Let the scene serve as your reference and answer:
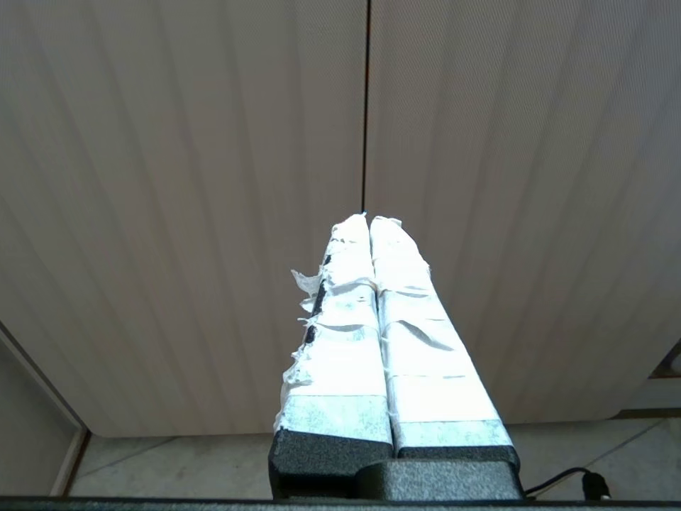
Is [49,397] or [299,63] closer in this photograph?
[299,63]

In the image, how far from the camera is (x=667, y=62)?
34.8cm

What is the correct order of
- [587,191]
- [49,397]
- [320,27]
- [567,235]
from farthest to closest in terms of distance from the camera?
1. [49,397]
2. [567,235]
3. [587,191]
4. [320,27]

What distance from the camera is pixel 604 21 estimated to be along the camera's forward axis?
32.4cm

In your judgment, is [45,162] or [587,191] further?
[587,191]

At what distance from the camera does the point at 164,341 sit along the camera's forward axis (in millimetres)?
557

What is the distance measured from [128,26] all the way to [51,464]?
2.223 ft

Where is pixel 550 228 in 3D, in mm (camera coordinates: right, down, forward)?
(206, -26, 456)

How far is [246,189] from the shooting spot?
40.7 centimetres

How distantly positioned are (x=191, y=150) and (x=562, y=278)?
40.4 centimetres

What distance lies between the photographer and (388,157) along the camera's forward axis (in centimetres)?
39.3

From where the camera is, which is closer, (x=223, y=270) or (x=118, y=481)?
(x=223, y=270)

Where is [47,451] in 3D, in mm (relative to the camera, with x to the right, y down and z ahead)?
(-445, 297, 678)

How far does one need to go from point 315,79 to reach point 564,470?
0.72 metres

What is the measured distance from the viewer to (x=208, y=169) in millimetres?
391

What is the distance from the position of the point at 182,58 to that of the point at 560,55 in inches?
10.80

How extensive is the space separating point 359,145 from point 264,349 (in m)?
0.30

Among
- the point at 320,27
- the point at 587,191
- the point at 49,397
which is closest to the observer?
the point at 320,27

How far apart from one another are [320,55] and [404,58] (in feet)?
0.20

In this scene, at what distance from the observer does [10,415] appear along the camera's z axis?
0.61 meters

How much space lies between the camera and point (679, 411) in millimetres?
796

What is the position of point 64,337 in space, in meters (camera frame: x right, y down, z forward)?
(-0.337, 0.100, 0.549)

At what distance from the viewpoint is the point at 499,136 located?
384 mm
